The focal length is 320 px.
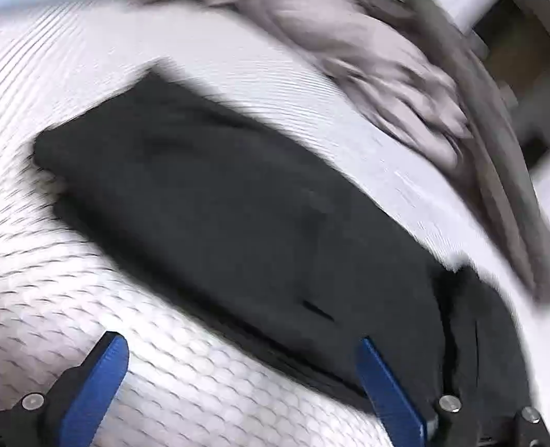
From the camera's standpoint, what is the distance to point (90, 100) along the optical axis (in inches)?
9.02

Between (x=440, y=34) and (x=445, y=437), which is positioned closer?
(x=445, y=437)

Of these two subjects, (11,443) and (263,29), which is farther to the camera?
(263,29)

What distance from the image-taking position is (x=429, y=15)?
734 millimetres

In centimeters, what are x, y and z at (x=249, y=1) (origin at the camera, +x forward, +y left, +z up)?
(56.9, 4.1, 48.6)

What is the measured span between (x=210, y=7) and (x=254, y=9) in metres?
0.093

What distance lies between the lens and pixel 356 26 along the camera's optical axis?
2.021ft

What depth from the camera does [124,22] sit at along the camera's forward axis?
35.0 centimetres

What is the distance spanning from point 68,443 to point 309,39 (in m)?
0.735

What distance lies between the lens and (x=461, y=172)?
73.6cm

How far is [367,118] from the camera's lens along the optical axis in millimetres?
667

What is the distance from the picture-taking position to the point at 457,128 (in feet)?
2.229

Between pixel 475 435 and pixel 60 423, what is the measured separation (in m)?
0.103

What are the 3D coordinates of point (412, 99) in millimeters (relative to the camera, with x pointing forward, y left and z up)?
(659, -326, 293)

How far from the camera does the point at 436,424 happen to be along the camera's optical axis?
64mm

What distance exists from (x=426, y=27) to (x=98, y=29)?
846mm

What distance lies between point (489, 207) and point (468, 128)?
0.672ft

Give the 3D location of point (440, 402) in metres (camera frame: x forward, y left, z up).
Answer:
(0.071, -0.049, -0.049)

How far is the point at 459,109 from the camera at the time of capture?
0.663 meters
